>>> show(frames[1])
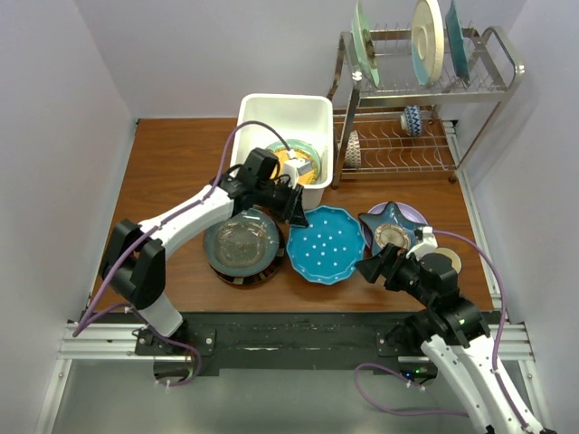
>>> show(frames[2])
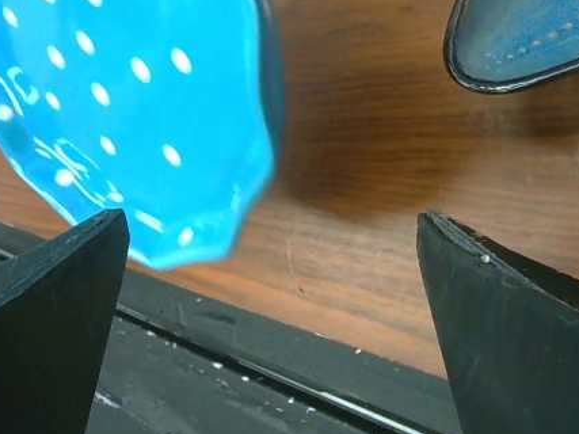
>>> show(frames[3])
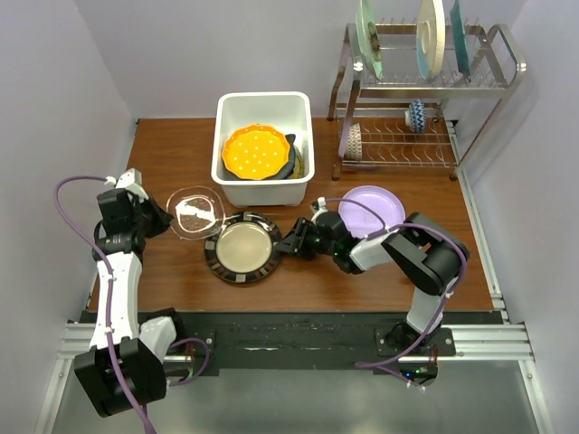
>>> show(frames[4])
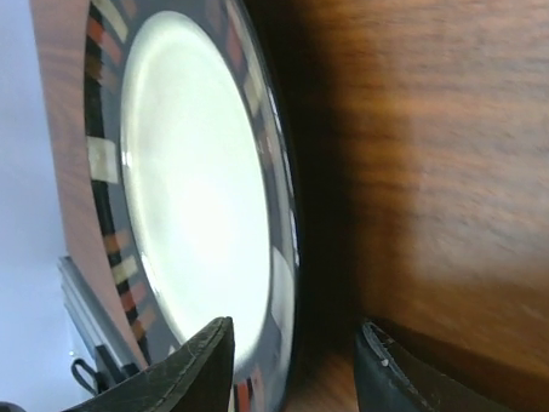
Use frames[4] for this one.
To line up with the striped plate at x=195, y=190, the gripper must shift left.
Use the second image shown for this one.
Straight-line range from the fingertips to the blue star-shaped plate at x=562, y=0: 12.4cm.
